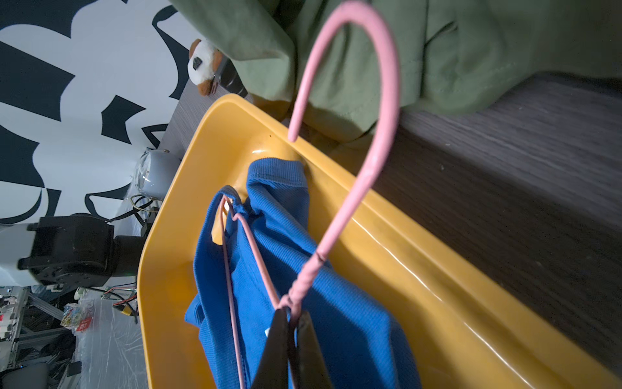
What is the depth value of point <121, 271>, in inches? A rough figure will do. 14
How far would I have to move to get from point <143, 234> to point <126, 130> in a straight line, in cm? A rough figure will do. 27
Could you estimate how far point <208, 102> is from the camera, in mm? 407
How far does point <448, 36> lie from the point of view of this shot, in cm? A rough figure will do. 11
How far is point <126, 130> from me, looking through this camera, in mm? 538
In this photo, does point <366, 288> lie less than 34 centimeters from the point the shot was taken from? Yes.
